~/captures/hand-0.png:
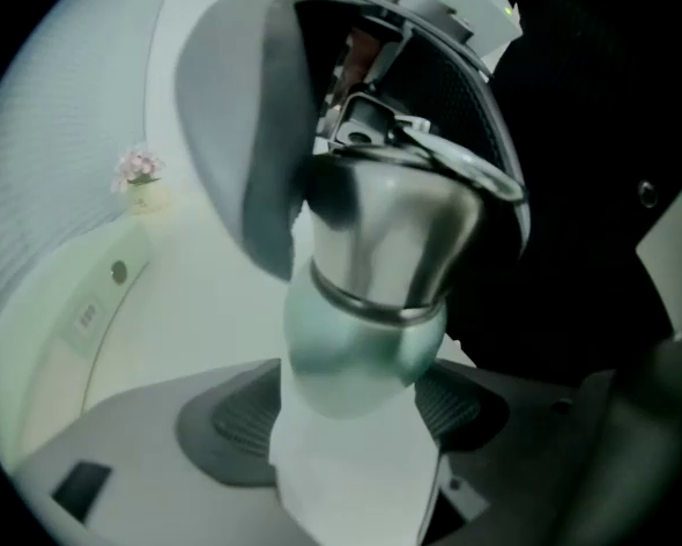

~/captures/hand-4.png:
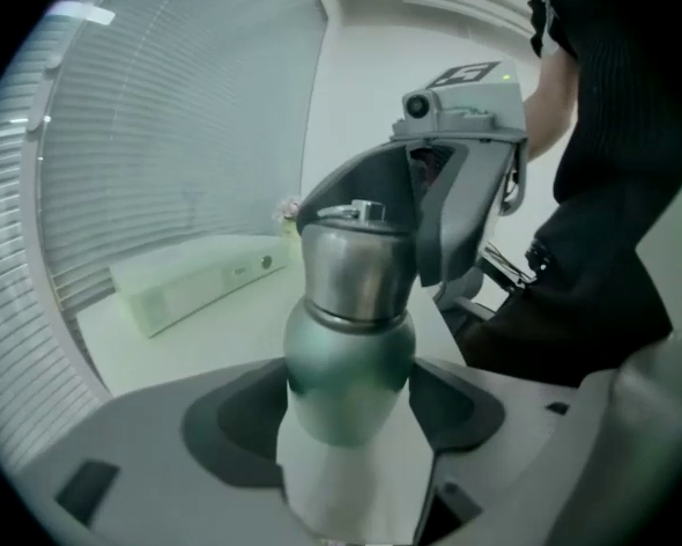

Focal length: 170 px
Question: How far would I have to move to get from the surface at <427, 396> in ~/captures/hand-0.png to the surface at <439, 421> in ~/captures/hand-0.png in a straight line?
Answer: distance from the surface at <427, 396> in ~/captures/hand-0.png to the surface at <439, 421> in ~/captures/hand-0.png is roughly 16 mm

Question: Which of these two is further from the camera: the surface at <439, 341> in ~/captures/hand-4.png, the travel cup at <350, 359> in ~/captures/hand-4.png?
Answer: In terms of distance to the camera, between the surface at <439, 341> in ~/captures/hand-4.png and the travel cup at <350, 359> in ~/captures/hand-4.png the larger belongs to the surface at <439, 341> in ~/captures/hand-4.png.

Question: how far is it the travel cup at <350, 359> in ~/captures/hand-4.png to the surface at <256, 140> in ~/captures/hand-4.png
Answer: The 3D distance between the travel cup at <350, 359> in ~/captures/hand-4.png and the surface at <256, 140> in ~/captures/hand-4.png comes to 781 mm.

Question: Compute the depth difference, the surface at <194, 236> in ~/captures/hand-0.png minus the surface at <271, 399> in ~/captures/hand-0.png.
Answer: Along the depth axis, the surface at <194, 236> in ~/captures/hand-0.png lies beyond the surface at <271, 399> in ~/captures/hand-0.png by 185 mm.

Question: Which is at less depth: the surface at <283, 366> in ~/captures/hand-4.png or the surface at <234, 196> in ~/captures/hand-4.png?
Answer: Of the surface at <283, 366> in ~/captures/hand-4.png and the surface at <234, 196> in ~/captures/hand-4.png, the one in front from the camera's view is the surface at <283, 366> in ~/captures/hand-4.png.

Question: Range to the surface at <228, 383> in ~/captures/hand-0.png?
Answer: The estimated depth of the surface at <228, 383> in ~/captures/hand-0.png from the camera is 51 mm.

